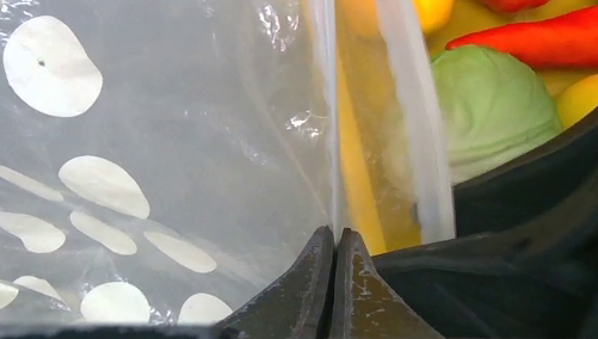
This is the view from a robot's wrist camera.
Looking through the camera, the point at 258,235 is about 31 centimetres away.
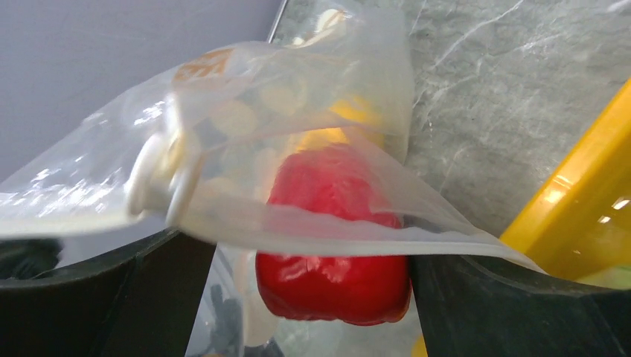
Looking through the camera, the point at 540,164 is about 19 centimetres away.
